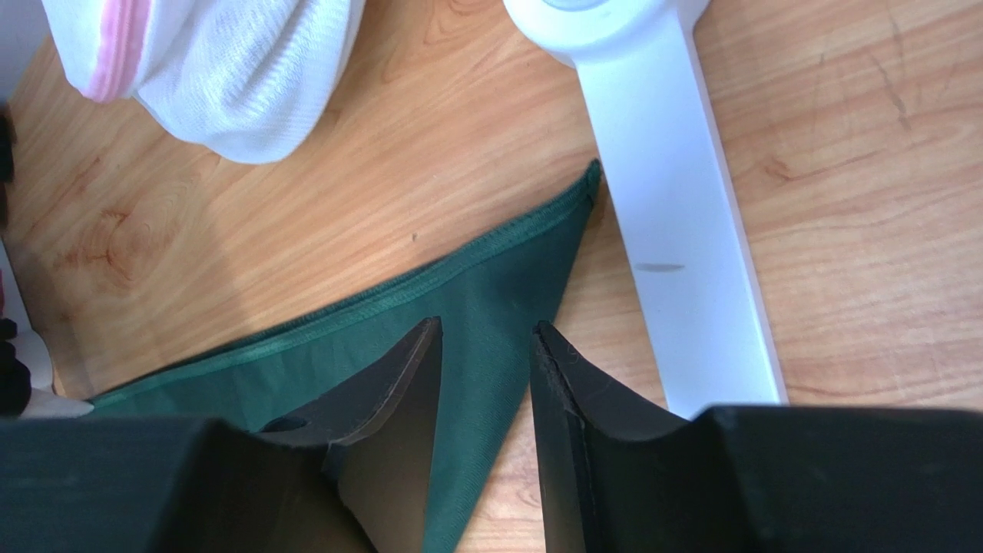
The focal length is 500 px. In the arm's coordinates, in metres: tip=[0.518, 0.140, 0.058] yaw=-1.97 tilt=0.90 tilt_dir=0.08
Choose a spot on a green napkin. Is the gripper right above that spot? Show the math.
Green napkin: pixel (493, 286)
Where the gripper would land: (531, 312)
Error right in the picture ≈ -0.016 m
Error up in the picture ≈ 0.009 m
Picture right, in the arm's axes = (cos(yaw), sin(yaw)) = (cos(-1.97), sin(-1.97)) = (-0.389, -0.921)
Picture up, in the arm's axes = (-sin(yaw), cos(yaw)) = (0.921, -0.389)
Move = error right × picture right + error up × picture up = -0.016 × (-0.389, -0.921) + 0.009 × (0.921, -0.389) = (0.015, 0.011) m
New position = tip + move = (0.518, 0.140) + (0.015, 0.011) = (0.533, 0.151) m
Distance to move = √(0.015² + 0.011²) = 0.019 m
Lined up (within 0.02 m)? 0.019 < 0.02, so yes
